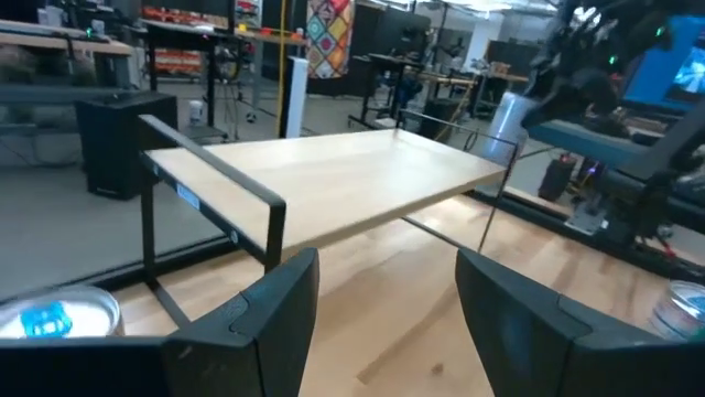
The gap between the jaw tips and the blue pull-tab at (45,319) is about 6.4 inches.
To grasp the can at (74,312), the jaws have to slide left.
The along-axis distance from the fingertips to the can at (74,312) works out to 1.7 inches.
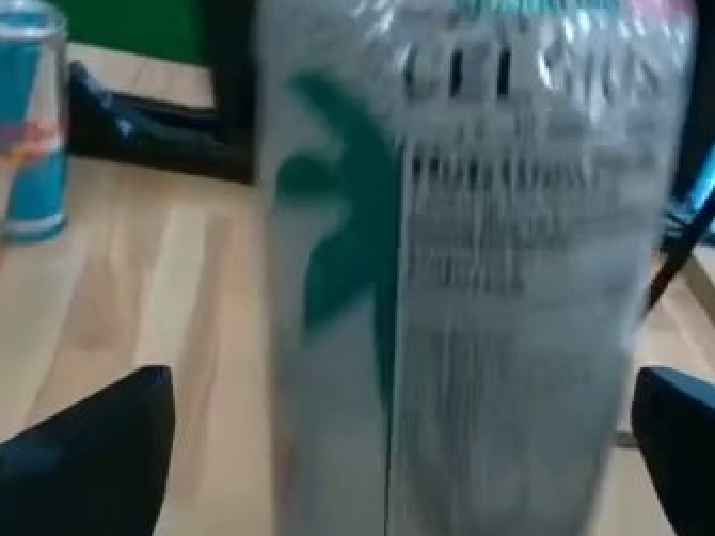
The gap between the jaw tips and the blue can at (11,26) is about 13.4 inches.
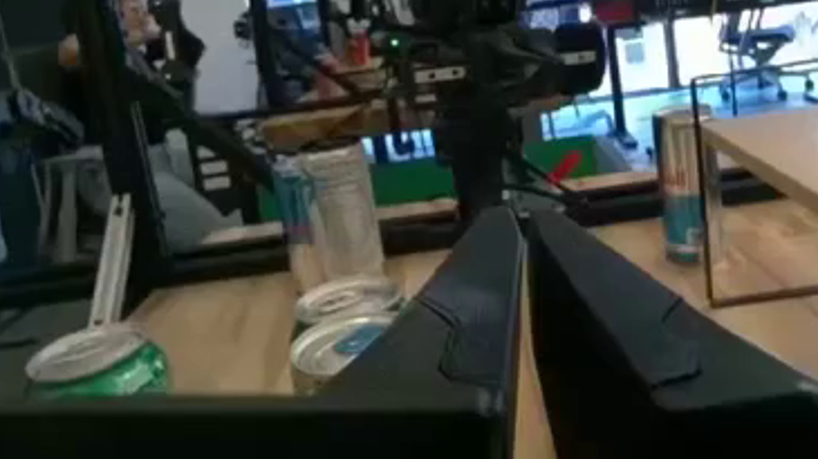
The gap between the jaw tips and the lid at (84,352) is about 12.6 inches.
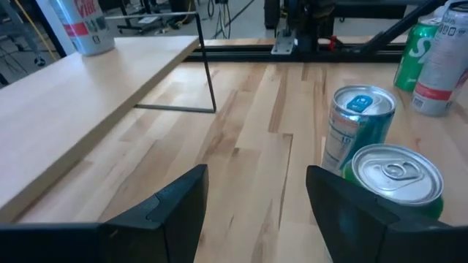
The gap between the jaw tips and the green canned beverage at (423,31) is about 16.8 inches.
